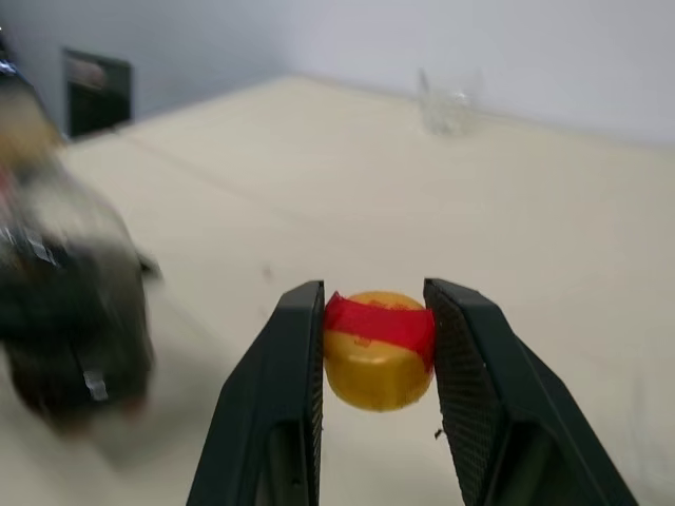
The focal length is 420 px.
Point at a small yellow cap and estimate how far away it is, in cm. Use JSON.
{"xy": [379, 353], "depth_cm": 8.0}
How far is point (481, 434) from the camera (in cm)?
6.5
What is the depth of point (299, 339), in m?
0.071
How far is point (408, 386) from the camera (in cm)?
8.2
